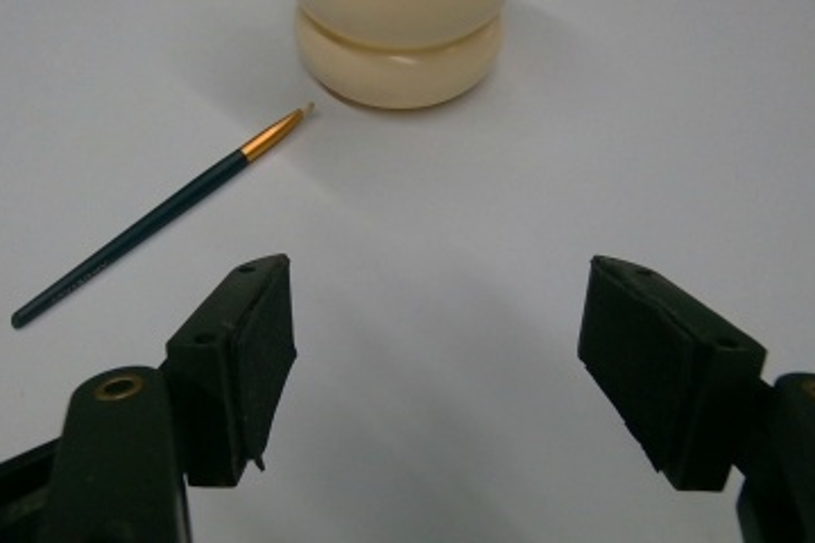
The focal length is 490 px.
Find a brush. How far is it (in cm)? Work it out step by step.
Location: (159, 222)
Opposite edges: (11, 323), (311, 108)
Size in pixels = sqrt((311 - 11)^2 + (323 - 108)^2) = 369 px
True size ≈ 15.0 cm
Depth = focal length * true size / size in pixels = 490 * 15.0 / 369 = 19.9 cm
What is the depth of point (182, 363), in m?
0.069
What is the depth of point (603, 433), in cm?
16.5
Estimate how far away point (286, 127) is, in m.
0.226
